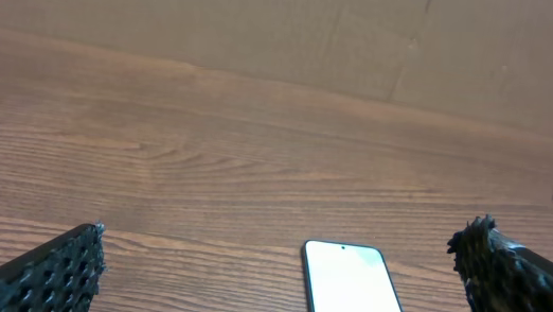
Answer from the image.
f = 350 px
| vertical error from the tool axis to the phone, wrist view | down by 18 cm |
| gripper lateral delta to the phone | right by 7 cm |
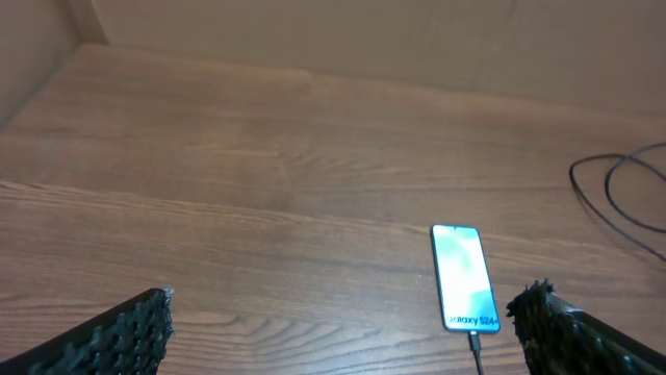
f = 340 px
| gripper lateral delta to the phone | right by 19 cm |
